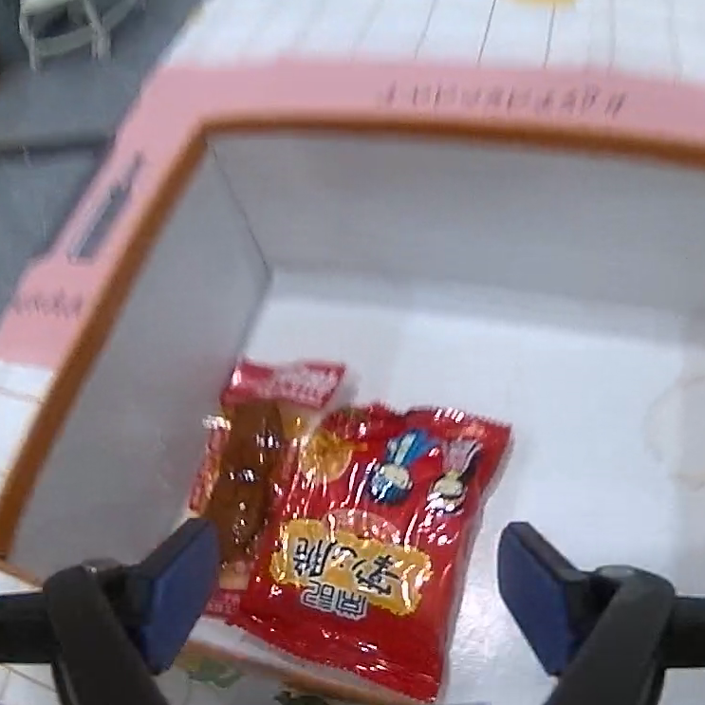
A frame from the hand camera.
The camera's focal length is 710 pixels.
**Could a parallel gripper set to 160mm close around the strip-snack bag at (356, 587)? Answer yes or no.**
yes

